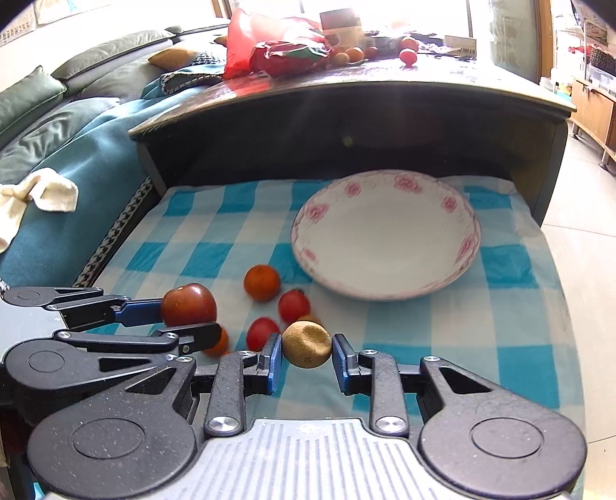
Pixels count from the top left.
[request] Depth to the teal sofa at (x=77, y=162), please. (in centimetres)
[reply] 32.5 cm.
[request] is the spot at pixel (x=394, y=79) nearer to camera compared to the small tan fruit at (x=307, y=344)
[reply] No.
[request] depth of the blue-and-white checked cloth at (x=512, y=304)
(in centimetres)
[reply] 20.0 cm.
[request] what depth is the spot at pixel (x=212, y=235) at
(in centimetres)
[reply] 35.5 cm.
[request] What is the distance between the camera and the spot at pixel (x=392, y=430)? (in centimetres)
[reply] 5.5 cm.
